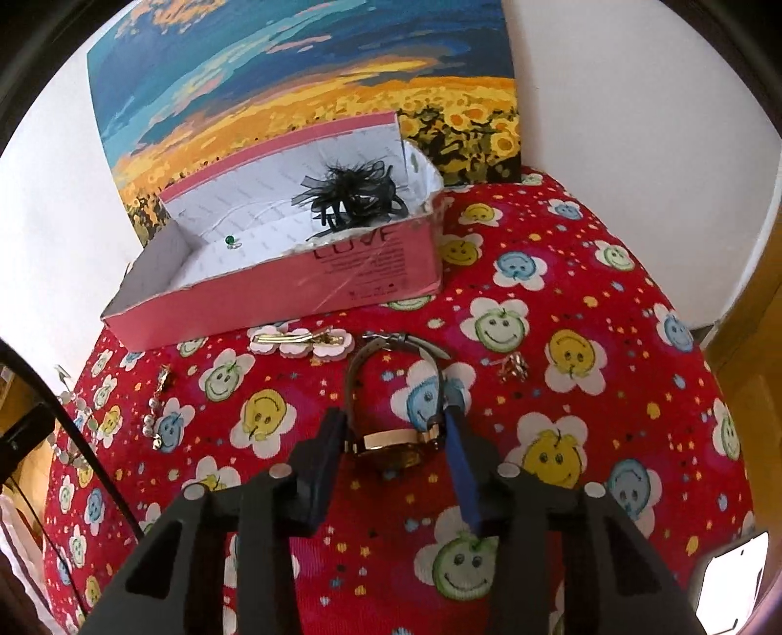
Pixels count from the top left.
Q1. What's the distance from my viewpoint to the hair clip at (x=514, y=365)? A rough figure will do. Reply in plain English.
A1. Looks like 0.13 metres.

